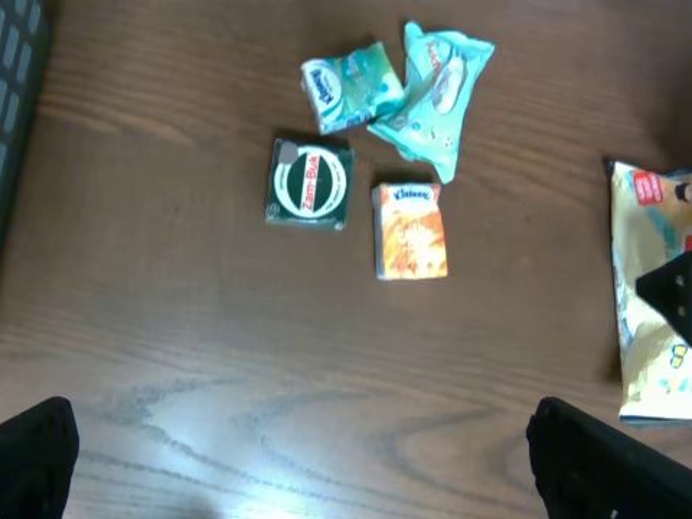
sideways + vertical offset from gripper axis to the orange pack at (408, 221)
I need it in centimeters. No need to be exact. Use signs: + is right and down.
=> (8, 6)
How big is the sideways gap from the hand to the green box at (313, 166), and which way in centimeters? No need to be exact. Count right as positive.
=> 1
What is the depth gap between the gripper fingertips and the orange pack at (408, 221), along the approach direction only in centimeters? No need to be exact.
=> 26
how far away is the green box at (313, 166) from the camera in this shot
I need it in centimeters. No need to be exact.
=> 36
